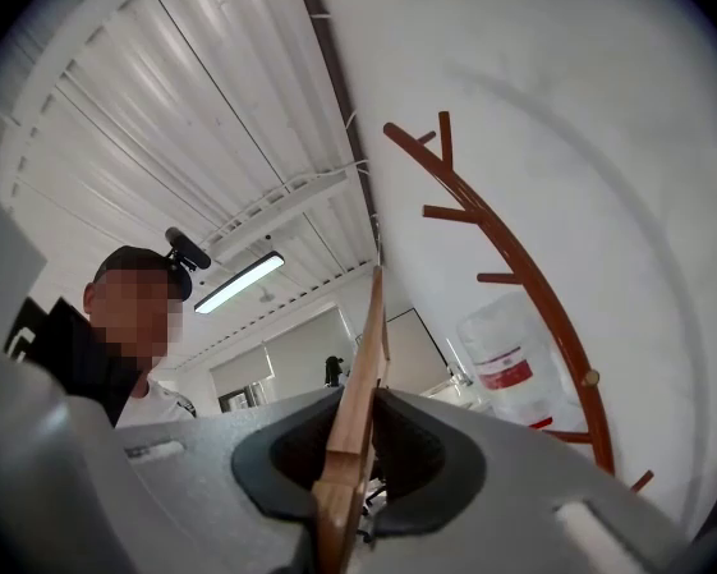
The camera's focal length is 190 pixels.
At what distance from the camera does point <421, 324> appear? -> 97 inches
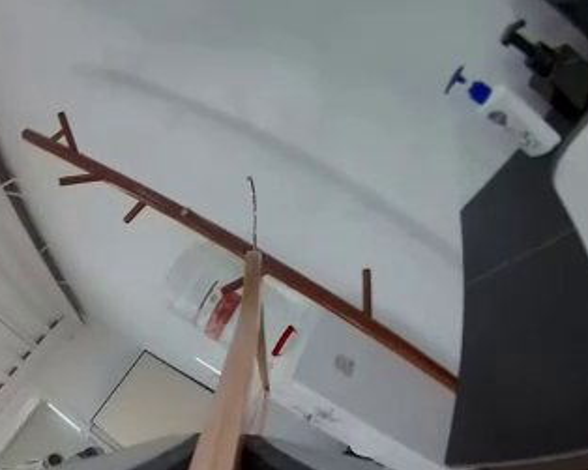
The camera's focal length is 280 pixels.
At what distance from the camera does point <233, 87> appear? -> 23 inches
